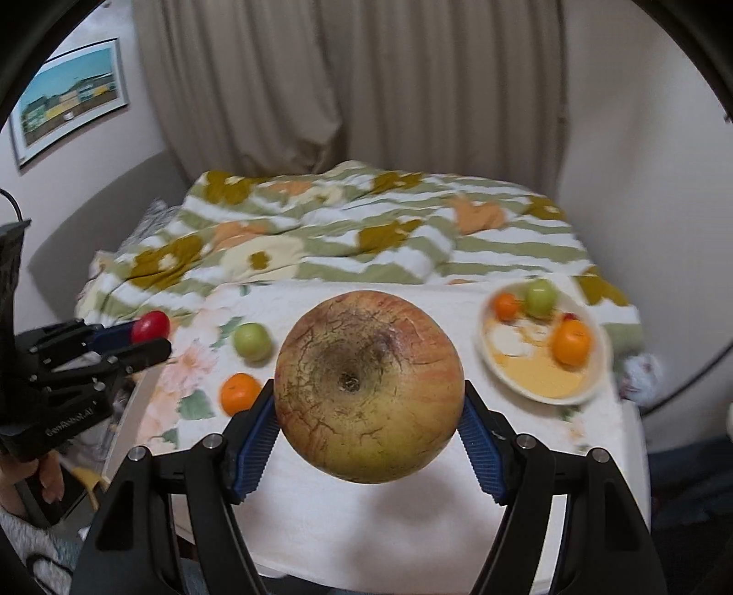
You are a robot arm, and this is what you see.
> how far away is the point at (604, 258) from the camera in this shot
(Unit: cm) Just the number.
77.9
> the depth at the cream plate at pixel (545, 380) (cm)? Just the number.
29.1
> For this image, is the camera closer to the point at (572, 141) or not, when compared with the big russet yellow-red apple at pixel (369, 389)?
No
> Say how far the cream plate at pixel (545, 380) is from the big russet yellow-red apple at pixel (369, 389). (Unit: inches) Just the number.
12.1
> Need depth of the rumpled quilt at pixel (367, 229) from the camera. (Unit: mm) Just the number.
830
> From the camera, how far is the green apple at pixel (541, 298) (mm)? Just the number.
329
